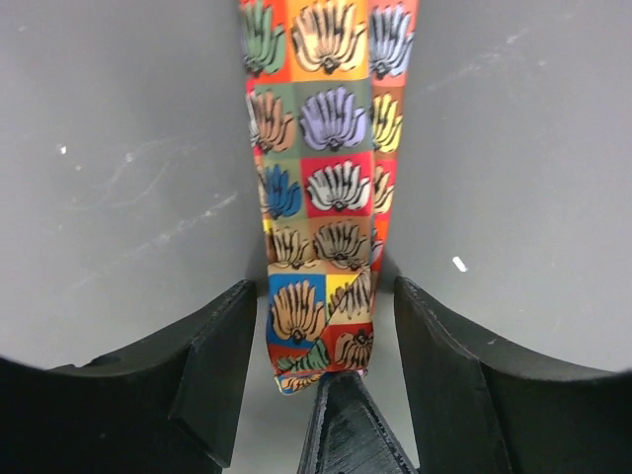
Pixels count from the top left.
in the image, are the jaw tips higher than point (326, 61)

no

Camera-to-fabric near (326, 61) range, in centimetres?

9.9 cm

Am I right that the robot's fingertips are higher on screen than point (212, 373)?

yes

